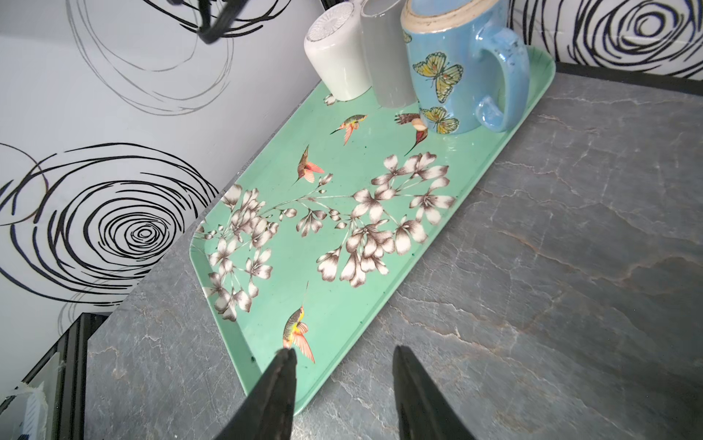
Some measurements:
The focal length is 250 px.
If you had to point to where the blue butterfly mug is, would you point left or right of centre?
right
Starting at the middle of the photo, does the path to the handle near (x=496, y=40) head towards or away from the left border?
away from
